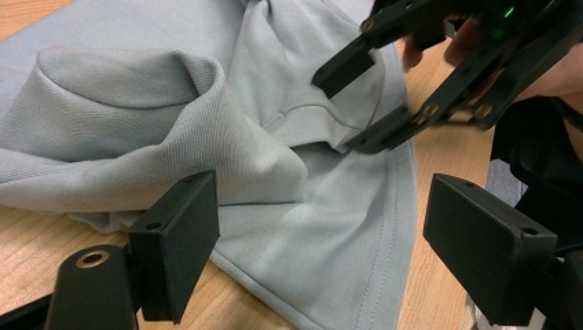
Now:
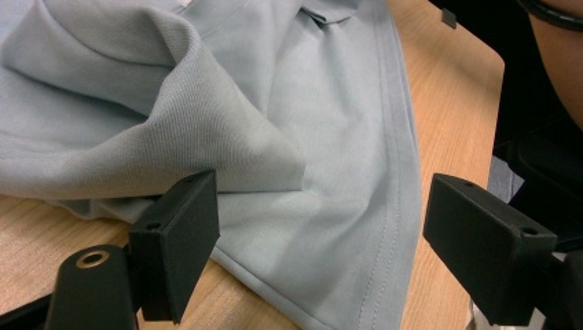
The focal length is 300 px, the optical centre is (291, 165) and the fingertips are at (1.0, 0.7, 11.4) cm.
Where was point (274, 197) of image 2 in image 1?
[276, 208]
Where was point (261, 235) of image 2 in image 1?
[264, 245]
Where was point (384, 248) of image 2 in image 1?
[380, 256]
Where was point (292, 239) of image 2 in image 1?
[293, 248]
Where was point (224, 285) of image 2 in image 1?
[229, 289]
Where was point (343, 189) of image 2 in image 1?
[342, 200]
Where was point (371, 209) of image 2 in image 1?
[369, 220]
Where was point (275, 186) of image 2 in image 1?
[277, 197]
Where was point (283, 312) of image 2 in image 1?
[284, 316]
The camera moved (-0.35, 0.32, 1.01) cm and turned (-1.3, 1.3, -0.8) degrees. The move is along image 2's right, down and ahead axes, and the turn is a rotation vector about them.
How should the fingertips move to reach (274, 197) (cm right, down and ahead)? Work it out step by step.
In image 1: (276, 208)
Lens distortion: small
Corrected for the turn = (276, 208) rotated by (1.3, -1.3, 0.8) degrees = (269, 201)
Shift in x = 269 - 274 = -5 px, too small to triangulate
Depth ≈ 13.6 cm
Right of the camera = (x - centre x) * depth / focal length = (274 - 291) * 13.6 / 300 = -0.8 cm
Down from the camera = (y - centre y) * depth / focal length = (197 - 165) * 13.6 / 300 = 1.5 cm
From the fingertips = (right, down, depth) - fingertips = (-0.8, 1.5, 13.6) - (1.0, 0.7, 11.4) = (-1.8, 0.8, 2.2) cm
Between the fingers? no
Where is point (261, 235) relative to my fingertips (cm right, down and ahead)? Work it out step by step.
In image 1: (264, 245)
Lens distortion: small
Corrected for the turn = (264, 245) rotated by (1.3, -1.3, 0.8) degrees = (256, 237)
Shift in x = 256 - 261 = -5 px, too small to triangulate
Depth ≈ 13.5 cm
Right of the camera = (x - centre x) * depth / focal length = (261 - 291) * 13.5 / 300 = -1.4 cm
Down from the camera = (y - centre y) * depth / focal length = (235 - 165) * 13.5 / 300 = 3.1 cm
From the fingertips = (right, down, depth) - fingertips = (-1.4, 3.1, 13.5) - (1.0, 0.7, 11.4) = (-2.4, 2.4, 2.1) cm
Between the fingers? no
